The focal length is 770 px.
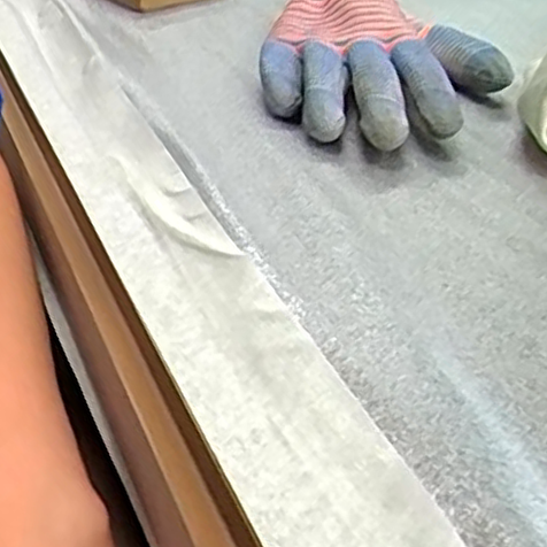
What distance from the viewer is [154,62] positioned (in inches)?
15.19

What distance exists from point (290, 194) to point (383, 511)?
0.452 feet

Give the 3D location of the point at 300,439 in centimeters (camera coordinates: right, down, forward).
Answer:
(0.7, 4.1, 19.3)

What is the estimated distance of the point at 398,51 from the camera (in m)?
0.364

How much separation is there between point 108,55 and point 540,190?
8.15 inches

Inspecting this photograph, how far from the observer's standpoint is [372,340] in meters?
0.217

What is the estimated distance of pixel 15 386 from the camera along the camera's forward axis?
0.770ft

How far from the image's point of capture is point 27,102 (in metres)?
0.341

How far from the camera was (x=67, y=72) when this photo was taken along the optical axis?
36.3 cm

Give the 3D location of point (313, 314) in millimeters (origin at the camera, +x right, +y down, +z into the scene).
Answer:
(11, 12, 223)

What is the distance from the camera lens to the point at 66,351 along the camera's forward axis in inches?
11.15

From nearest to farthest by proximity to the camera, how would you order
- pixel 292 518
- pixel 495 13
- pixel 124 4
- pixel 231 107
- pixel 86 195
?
pixel 292 518 < pixel 86 195 < pixel 231 107 < pixel 124 4 < pixel 495 13

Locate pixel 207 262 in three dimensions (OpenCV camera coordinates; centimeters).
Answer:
(-2.1, -0.4, 24.4)

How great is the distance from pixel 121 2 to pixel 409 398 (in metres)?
0.348

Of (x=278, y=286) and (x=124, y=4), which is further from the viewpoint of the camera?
(x=124, y=4)

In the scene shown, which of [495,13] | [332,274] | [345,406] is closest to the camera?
[345,406]

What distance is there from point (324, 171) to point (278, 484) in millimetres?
151

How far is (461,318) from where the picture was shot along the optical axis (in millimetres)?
242

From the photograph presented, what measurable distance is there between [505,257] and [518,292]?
0.020 m

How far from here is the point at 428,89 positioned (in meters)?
0.335

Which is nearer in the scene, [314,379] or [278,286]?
[314,379]

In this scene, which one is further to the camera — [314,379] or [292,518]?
[314,379]

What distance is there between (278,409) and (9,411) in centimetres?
8.5
